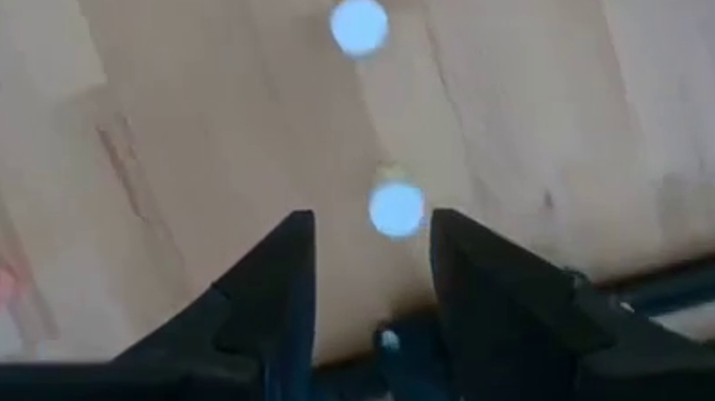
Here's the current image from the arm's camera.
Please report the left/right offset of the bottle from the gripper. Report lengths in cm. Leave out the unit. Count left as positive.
-3

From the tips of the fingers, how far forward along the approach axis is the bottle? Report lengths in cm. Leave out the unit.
16

